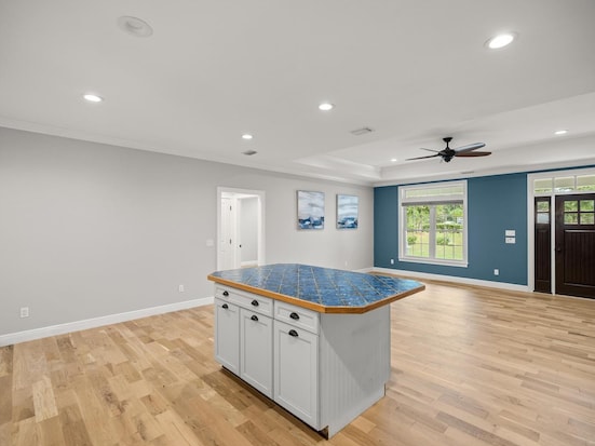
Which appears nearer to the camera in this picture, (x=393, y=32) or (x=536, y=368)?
(x=393, y=32)

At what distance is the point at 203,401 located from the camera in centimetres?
238

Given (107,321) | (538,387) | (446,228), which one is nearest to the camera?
(538,387)

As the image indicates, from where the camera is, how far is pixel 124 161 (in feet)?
14.0

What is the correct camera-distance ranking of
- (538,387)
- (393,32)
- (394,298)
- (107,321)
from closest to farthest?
(393,32)
(394,298)
(538,387)
(107,321)

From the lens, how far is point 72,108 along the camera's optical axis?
305 centimetres

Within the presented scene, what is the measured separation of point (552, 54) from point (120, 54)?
297cm

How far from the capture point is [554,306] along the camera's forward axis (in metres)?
5.21

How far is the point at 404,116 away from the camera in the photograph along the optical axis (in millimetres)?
3295

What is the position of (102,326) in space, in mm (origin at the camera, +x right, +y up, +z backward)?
(-2625, -1389, -4006)

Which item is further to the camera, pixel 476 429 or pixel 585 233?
pixel 585 233

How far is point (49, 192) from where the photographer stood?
12.0ft

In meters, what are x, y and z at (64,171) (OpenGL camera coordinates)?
(-2.97, 0.66, -3.78)

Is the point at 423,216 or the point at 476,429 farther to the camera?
the point at 423,216

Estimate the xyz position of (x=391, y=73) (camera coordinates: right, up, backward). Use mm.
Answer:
(735, 1171, -2374)

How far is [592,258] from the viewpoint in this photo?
555cm

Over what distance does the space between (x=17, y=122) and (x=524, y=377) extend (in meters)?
5.90

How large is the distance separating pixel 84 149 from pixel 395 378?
4552 millimetres

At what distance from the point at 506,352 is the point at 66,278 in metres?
5.28

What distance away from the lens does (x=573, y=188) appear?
5.73m

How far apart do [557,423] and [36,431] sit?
11.8 ft

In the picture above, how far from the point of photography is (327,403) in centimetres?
198

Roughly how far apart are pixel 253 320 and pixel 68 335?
2876 millimetres
